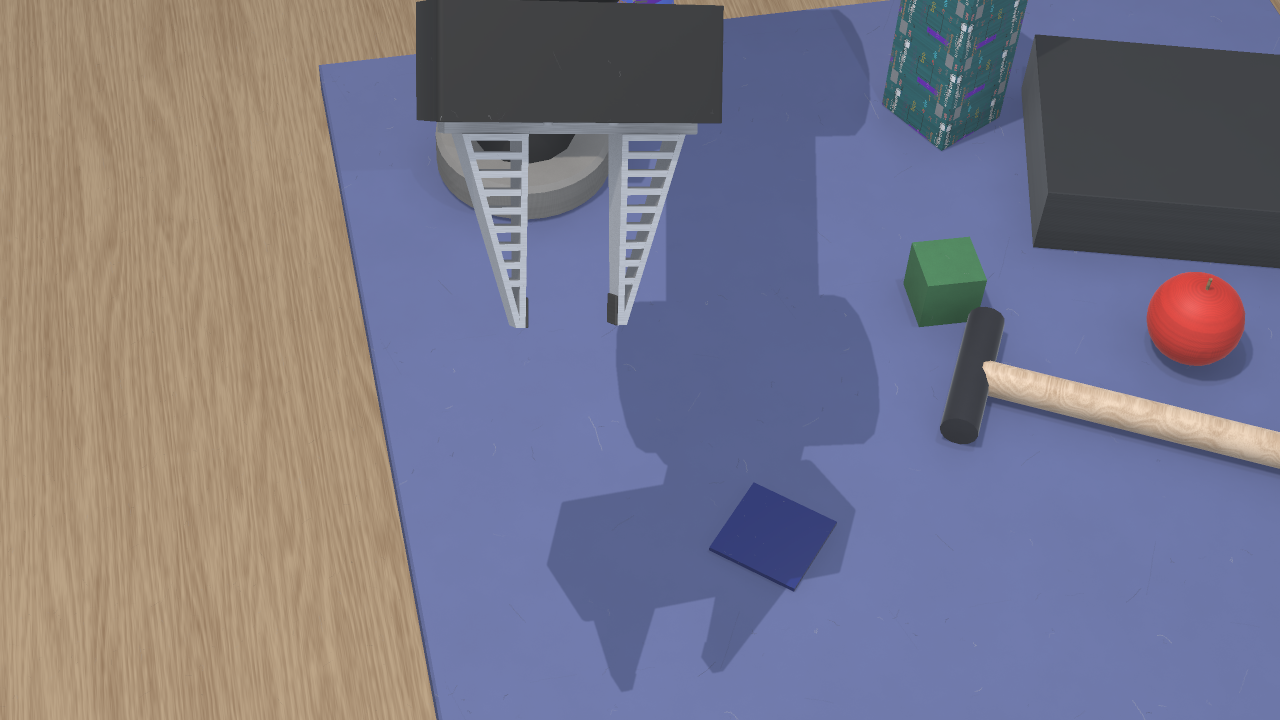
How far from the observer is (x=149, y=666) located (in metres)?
2.064

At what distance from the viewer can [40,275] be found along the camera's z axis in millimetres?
2414

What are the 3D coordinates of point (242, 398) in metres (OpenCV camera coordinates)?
(-0.460, 0.045, 2.303)

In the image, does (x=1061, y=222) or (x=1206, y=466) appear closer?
(x=1206, y=466)

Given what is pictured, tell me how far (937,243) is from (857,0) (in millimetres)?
1438

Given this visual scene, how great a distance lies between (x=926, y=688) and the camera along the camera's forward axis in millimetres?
1259

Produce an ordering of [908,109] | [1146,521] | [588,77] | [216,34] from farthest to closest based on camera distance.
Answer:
[216,34] > [908,109] > [1146,521] > [588,77]

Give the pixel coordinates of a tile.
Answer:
(773,536)

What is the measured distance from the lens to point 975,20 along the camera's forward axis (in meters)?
1.489

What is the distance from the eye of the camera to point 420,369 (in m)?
1.413

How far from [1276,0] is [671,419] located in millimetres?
1814

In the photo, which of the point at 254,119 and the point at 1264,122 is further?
the point at 254,119

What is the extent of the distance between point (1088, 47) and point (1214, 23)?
0.609ft

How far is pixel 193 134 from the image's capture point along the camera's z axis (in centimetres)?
258.7

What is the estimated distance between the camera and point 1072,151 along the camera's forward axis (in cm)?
150.4

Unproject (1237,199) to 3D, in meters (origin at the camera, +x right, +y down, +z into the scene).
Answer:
(0.444, -0.119, 1.477)

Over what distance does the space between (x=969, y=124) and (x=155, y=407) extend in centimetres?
110.7

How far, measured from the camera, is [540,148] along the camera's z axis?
149.6 cm
